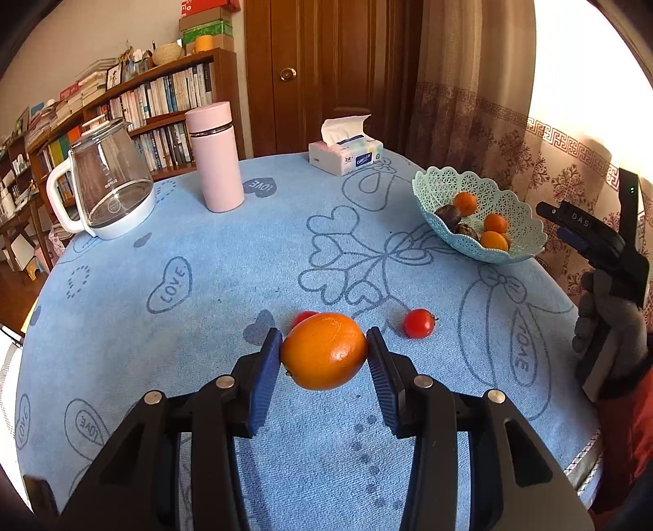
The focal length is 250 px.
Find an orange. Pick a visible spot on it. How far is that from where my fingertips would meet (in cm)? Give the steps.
Where the fingertips would meet: pixel (323, 335), depth ≈ 13.1 cm
Orange: pixel (323, 353), depth ≈ 10.2 cm
Forward = object depth − fingertip depth = 10.2 − 13.1 = -2.9 cm
Right of the fingertips ≈ 0.0 cm
Down from the fingertips ≈ 0.0 cm
Straight-line distance = √(forward² + right² + down²) = √((-2.9)² + 0.0² + 0.0²) = 2.9 cm
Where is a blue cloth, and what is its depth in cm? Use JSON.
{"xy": [162, 306], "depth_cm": 22.8}
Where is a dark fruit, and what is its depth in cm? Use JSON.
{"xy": [449, 214], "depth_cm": 28.3}
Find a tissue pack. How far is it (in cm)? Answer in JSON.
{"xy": [343, 150], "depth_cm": 41.8}
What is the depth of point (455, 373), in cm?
18.3
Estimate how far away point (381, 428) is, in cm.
15.5
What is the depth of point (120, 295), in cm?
23.2
